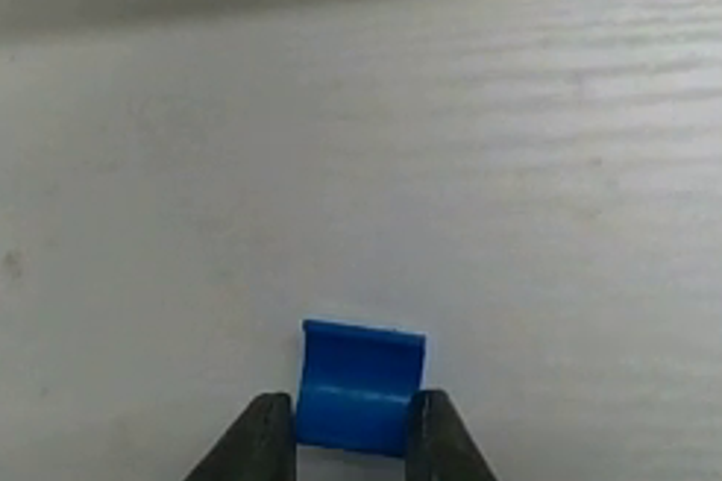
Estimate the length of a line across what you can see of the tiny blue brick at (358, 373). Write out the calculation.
Real size ≈ 1.6 cm
Endpoints: (348, 451), (365, 329)
Apparent size = √((365 − 348)² + (451 − 329)²) = 123 px
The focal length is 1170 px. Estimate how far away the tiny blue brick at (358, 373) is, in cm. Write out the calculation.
Depth = focal length × real size ÷ apparent size = 1170 × 1.6 ÷ 123 = 15.2 cm
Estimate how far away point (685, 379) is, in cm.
15.6
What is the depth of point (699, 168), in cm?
15.7
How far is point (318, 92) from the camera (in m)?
0.16
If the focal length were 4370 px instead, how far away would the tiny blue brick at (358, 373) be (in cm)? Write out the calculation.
Depth = focal length × real size ÷ apparent size = 4370 × 1.6 ÷ 123 = 56.8 cm
